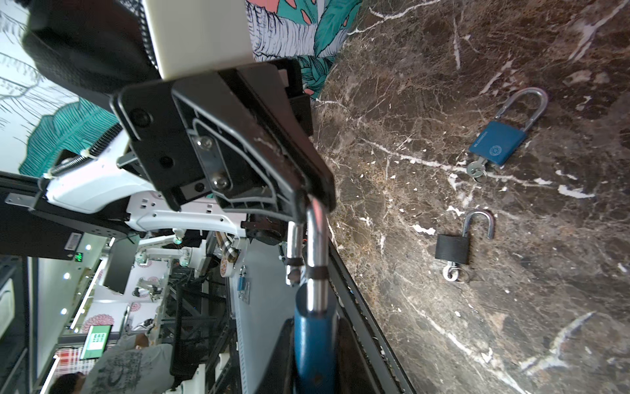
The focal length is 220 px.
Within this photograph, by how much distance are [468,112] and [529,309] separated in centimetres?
21.1

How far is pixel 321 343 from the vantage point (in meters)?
0.063

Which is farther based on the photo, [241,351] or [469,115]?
[241,351]

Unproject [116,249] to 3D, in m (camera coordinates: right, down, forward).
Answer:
(-0.693, 0.148, 0.780)

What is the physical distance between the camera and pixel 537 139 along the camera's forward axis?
0.218m

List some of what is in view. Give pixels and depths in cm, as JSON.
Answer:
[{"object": "blue padlock", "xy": [313, 340], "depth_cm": 6.3}]

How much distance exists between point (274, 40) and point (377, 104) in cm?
34.1

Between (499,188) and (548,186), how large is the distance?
36 mm

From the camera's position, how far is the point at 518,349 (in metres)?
0.197

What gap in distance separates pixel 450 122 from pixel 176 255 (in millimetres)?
1369

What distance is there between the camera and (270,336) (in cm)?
54.5

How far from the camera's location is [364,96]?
45.1 centimetres

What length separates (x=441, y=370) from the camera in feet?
0.795

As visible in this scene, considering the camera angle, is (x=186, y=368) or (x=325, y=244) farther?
(x=186, y=368)

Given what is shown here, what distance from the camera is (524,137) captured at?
22.2 centimetres

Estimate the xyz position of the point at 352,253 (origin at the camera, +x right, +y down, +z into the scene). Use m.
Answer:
(0.070, 0.081, 0.387)

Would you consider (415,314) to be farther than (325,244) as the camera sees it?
Yes

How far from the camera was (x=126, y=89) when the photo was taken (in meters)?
0.093
